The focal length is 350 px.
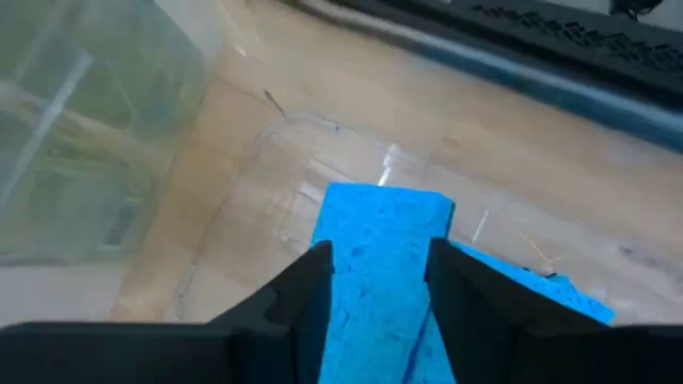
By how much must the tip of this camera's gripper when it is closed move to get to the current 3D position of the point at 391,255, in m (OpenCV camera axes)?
(0.007, 0.004, 0.018)

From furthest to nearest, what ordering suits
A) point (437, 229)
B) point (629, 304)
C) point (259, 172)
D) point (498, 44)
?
point (259, 172), point (498, 44), point (629, 304), point (437, 229)

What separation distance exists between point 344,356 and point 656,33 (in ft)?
0.637

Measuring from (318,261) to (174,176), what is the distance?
0.155 m

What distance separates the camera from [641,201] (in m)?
0.154

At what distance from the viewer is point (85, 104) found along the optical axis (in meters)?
0.136

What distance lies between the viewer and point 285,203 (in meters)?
0.189

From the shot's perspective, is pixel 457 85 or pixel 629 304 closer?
pixel 629 304

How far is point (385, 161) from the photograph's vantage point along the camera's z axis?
0.182 m

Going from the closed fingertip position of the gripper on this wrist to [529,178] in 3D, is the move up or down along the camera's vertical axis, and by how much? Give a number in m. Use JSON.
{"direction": "up", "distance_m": 0.026}

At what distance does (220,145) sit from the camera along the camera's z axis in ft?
0.668

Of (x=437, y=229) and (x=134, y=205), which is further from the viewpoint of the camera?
(x=134, y=205)

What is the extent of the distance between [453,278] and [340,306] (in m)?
0.057

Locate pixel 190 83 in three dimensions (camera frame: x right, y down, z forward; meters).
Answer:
(-0.089, -0.064, 0.200)

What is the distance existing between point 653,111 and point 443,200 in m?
0.106

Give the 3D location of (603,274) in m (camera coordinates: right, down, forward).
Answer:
(0.116, 0.036, 0.152)

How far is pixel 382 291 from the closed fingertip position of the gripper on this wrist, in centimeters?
2.3

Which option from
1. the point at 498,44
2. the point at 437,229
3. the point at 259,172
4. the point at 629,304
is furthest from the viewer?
the point at 259,172

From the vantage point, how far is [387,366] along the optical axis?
0.386ft

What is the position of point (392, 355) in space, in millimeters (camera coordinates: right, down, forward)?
(17, 56, 118)

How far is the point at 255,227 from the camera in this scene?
0.190 metres

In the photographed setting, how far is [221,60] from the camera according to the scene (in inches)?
8.44

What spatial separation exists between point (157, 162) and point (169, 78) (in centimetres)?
4.7

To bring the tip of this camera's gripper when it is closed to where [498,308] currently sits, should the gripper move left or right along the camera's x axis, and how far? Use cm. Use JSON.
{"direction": "right", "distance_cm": 1.8}

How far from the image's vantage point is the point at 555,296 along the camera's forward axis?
0.123m

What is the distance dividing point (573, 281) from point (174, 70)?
224mm
